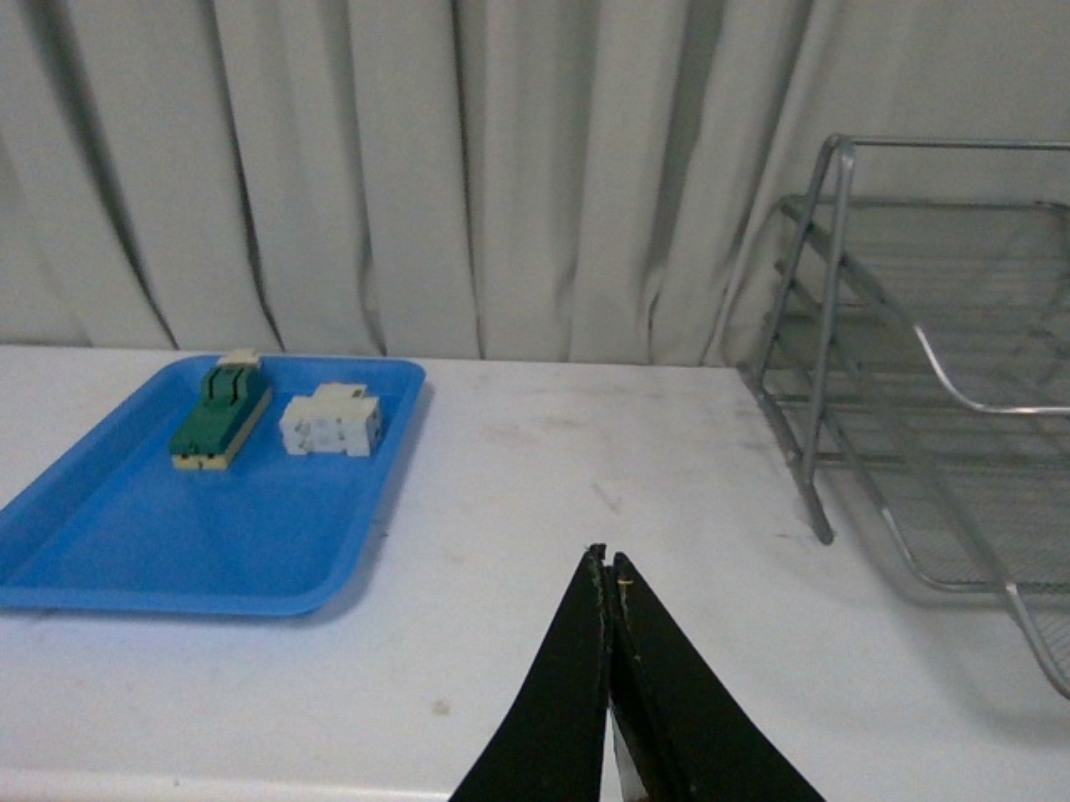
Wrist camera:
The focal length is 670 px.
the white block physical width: 8.4 cm
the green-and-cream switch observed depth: 57.2 cm
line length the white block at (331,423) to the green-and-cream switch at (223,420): 10.1 cm
